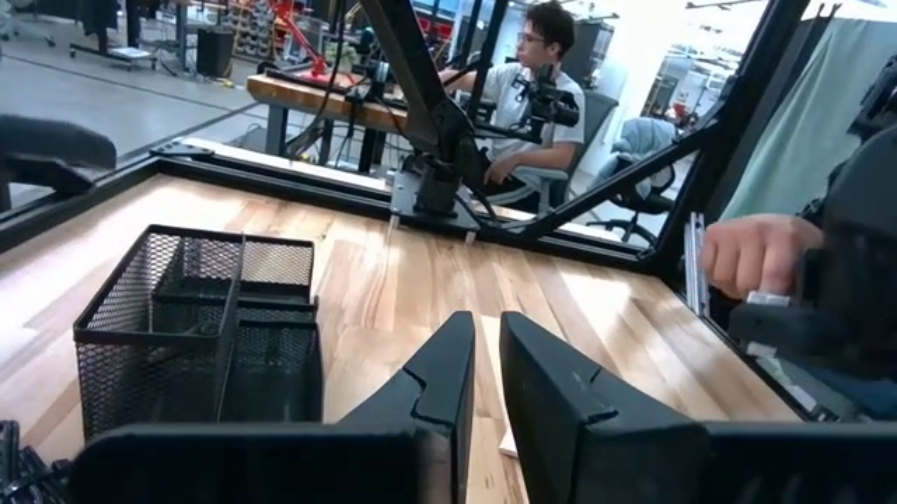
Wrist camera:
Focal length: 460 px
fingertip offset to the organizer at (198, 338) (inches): 5.0 to the left / 2.0 down / 3.3 forward
